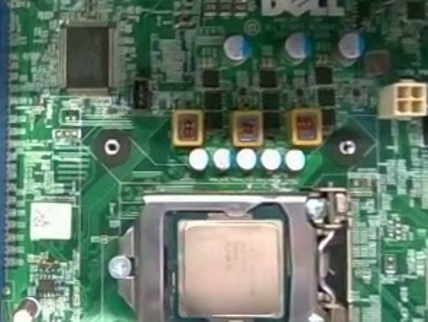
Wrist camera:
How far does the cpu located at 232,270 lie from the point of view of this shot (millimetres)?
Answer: Approximately 180 mm
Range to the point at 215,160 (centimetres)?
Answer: Approximately 17.8 cm
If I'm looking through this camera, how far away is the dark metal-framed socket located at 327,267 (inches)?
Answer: Approximately 7.4 in
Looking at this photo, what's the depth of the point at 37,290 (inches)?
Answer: Approximately 7.1 in
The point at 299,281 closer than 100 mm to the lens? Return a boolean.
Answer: False
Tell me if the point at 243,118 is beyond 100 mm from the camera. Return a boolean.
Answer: True
